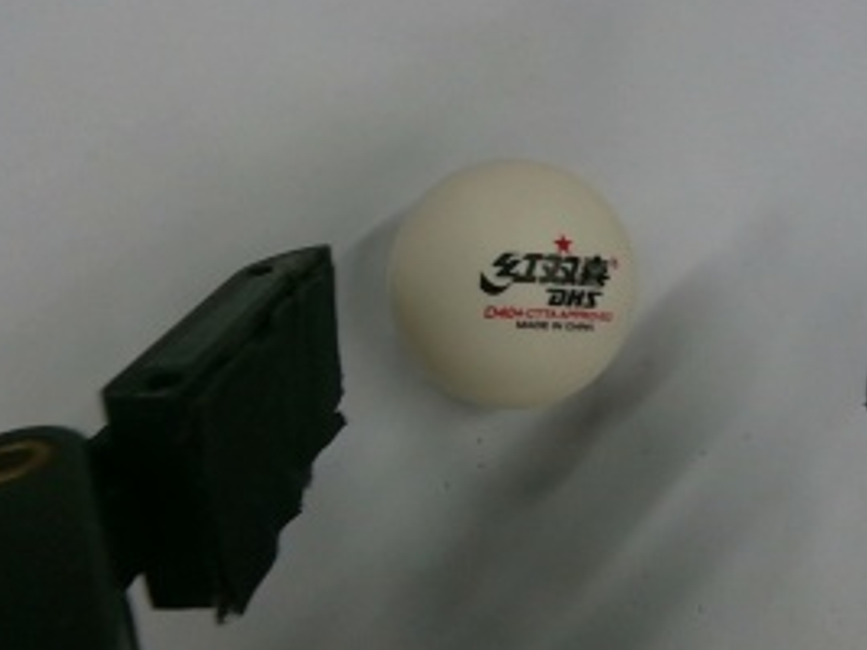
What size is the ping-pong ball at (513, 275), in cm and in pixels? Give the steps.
Actual span ≈ 3.6 cm
Opposite edges: (513, 160), (513, 404)
Span in pixels = 404 − 160 = 244 px
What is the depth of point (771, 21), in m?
0.158
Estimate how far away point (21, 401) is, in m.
0.121
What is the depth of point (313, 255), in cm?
9.4
